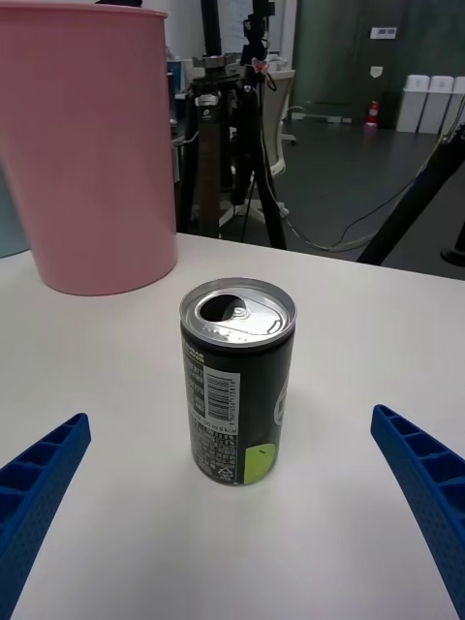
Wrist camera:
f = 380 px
Please tell me the depth of the spot at pixel (210, 202) as seen from the camera.
A. 135 centimeters
B. 233 centimeters
C. 403 centimeters
D. 78 centimeters

D

Distance from the spot at pixel (443, 233) to the spot at pixel (160, 174)?
A. 64 centimeters
B. 30 centimeters
C. 14 centimeters

A

For this image, determine the depth of the spot at pixel (160, 174).
A. 17 centimeters
B. 34 centimeters

B

Check whether the distance from the camera to the spot at pixel (443, 233) exceeds 50 centimeters.
A. No
B. Yes

B

